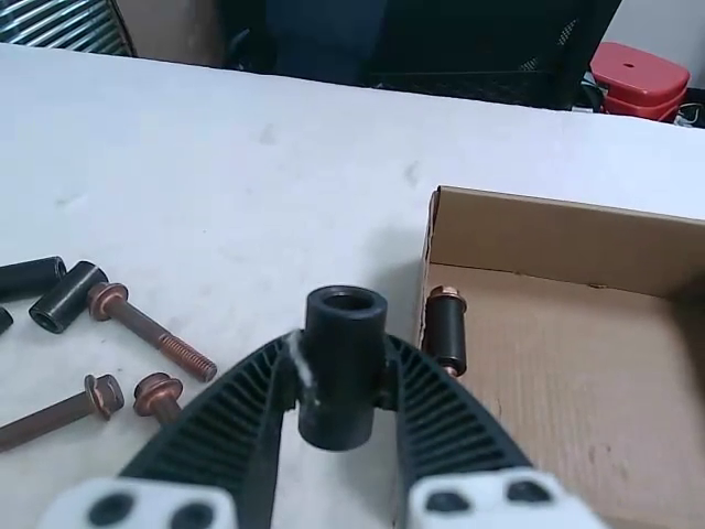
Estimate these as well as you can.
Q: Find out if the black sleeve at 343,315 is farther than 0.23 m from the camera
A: Nope
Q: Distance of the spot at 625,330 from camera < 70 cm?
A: Yep
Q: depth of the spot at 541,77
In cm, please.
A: 78.7 cm, roughly.
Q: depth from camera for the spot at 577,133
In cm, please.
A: Its depth is about 48.3 cm.
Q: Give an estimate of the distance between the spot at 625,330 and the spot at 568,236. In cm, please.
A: They're about 6.8 cm apart.
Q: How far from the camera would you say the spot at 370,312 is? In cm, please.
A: 11.7 cm from the camera.
